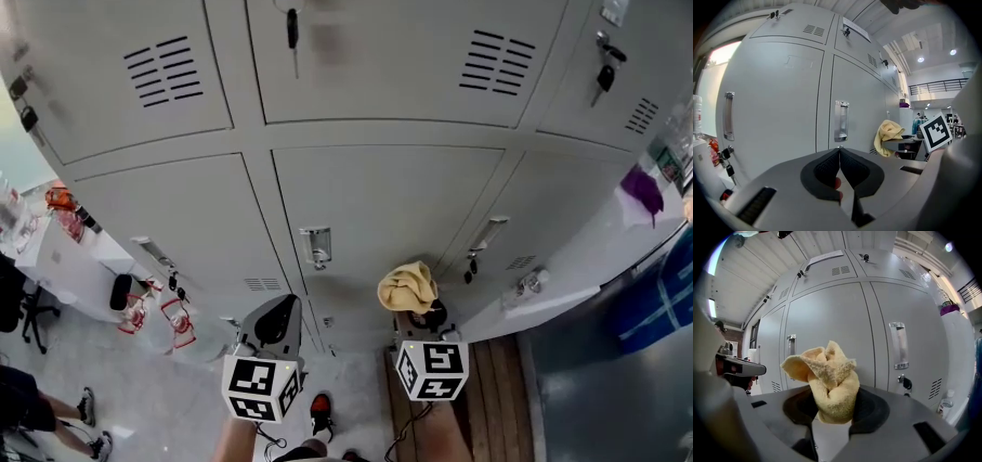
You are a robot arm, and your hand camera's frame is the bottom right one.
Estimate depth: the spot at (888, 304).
approximately 13.1 cm
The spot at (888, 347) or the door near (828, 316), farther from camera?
the door near (828, 316)
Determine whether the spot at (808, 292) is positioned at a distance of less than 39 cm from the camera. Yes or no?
yes
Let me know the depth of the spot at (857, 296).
approximately 15.1 cm
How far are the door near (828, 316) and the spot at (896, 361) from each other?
approximately 19.2 cm
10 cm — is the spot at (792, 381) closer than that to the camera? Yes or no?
no
